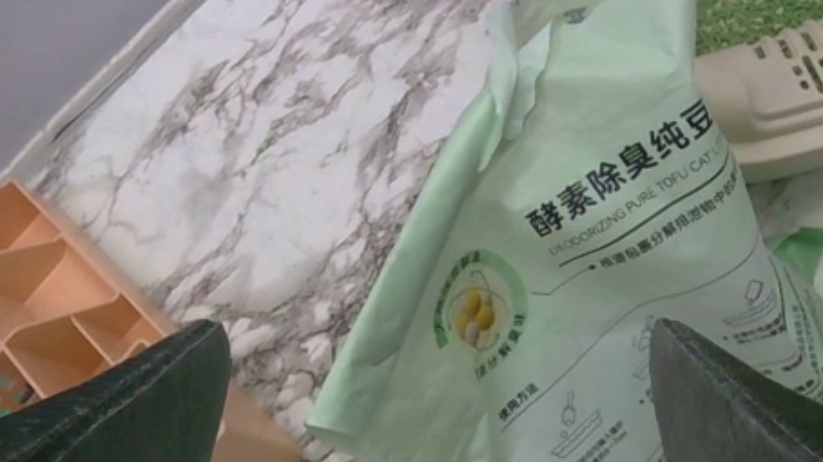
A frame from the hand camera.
Question: Would the part of the bag at x=582, y=232 survive a crop that discards the right half of the image?
Answer: no

Question: Hit the bag at x=582, y=232 from its left side, as seen in the image: would it move toward the picture's middle?
Answer: no

